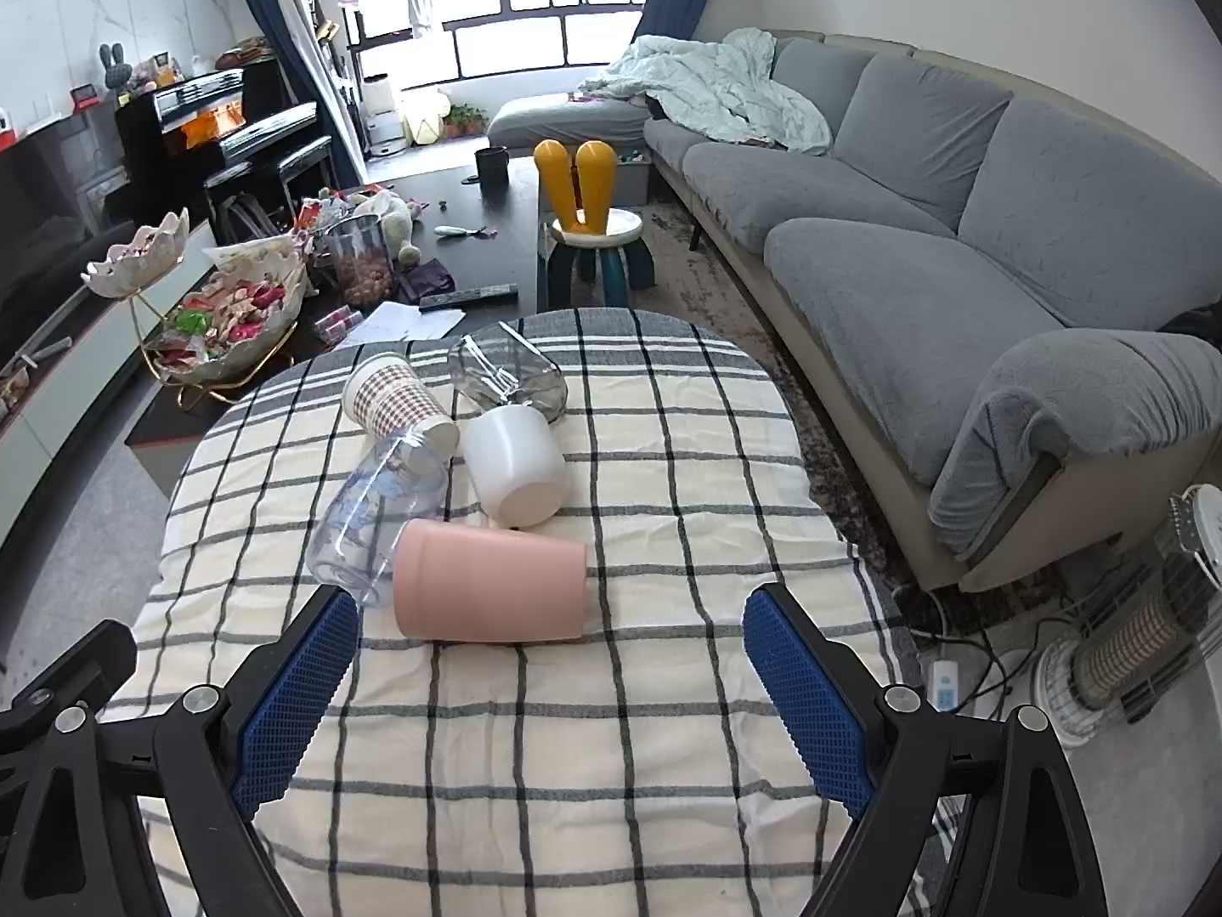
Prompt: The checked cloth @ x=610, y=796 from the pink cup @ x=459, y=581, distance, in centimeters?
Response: ~14.8 centimeters

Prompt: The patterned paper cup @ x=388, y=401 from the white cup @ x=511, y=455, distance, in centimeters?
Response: ~12.2 centimeters

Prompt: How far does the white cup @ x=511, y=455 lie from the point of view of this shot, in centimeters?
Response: Roughly 35.2 centimeters from the viewpoint.

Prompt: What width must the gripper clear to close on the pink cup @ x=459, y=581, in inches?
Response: About 2.6 inches across.

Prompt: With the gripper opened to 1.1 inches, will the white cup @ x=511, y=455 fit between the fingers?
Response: No

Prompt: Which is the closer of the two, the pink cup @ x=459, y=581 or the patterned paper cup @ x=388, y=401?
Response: The pink cup.

